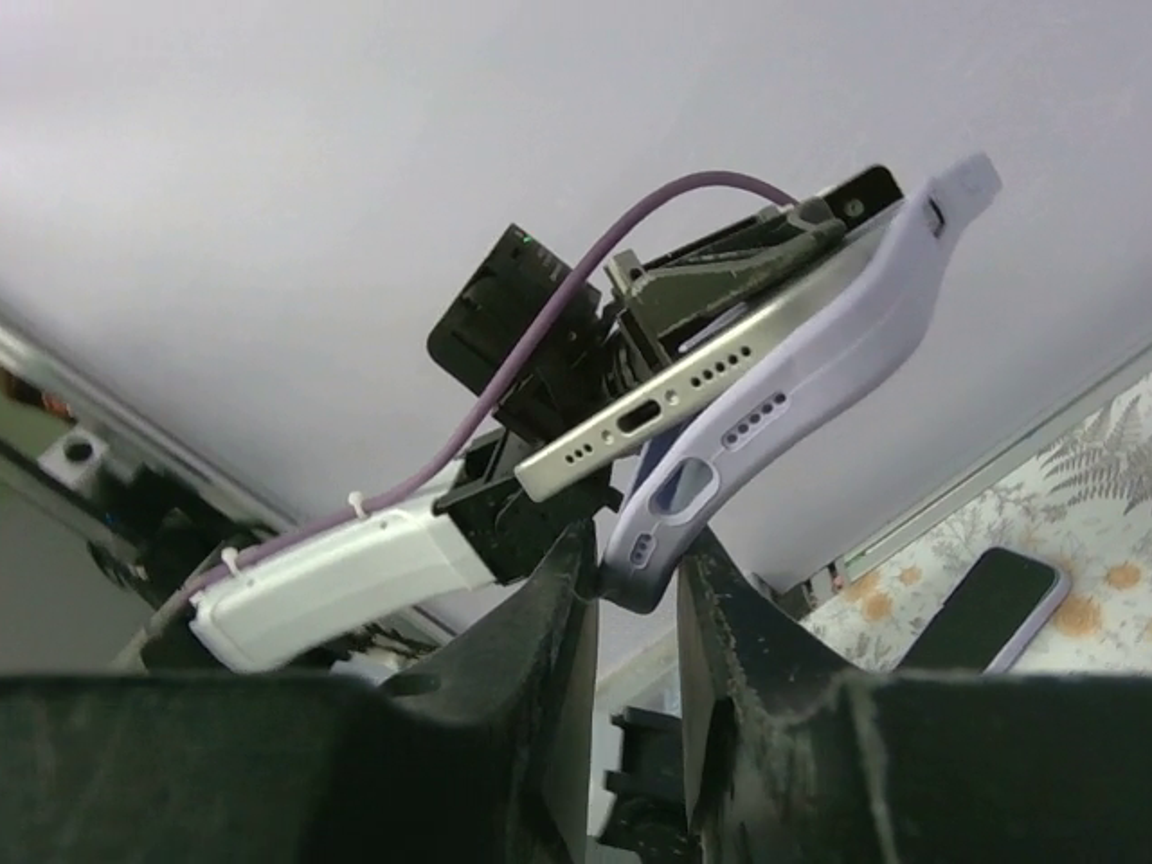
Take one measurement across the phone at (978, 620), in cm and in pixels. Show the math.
True size ≈ 6.6 cm
Edge pixels: (949, 598), (1021, 653)
Size in pixels = √((1021 − 949)² + (653 − 598)²) = 91 px
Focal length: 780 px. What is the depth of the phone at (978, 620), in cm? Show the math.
Distance = focal length × true size / size in pixels = 780 × 6.6 / 91 = 56.6 cm
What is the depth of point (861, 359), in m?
0.128
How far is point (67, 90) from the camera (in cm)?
61.4
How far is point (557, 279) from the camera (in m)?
0.336
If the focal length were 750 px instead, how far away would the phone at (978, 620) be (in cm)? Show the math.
Distance = focal length × true size / size in pixels = 750 × 6.6 / 91 = 54.4 cm
